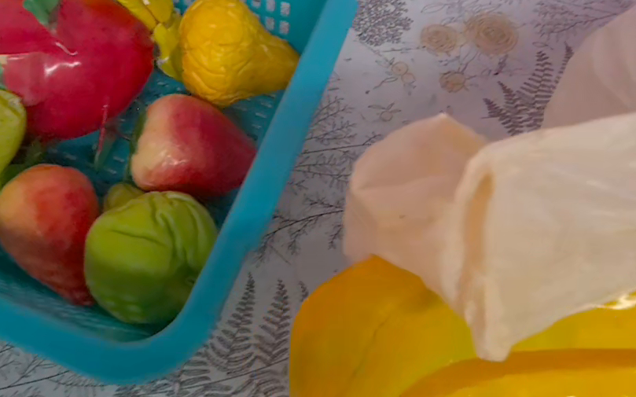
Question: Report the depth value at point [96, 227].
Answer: 25.8 cm.

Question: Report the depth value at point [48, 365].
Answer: 29.2 cm.

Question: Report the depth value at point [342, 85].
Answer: 37.8 cm.

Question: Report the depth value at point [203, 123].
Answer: 30.3 cm.

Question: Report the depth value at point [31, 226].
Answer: 26.1 cm.

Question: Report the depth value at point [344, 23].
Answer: 26.4 cm.

